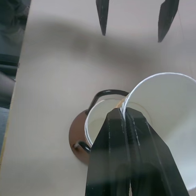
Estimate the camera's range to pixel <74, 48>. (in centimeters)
Roughly 35.3 centimeters.
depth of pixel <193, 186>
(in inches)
Roughly 3.3 inches.
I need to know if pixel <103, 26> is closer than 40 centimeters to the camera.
Yes.
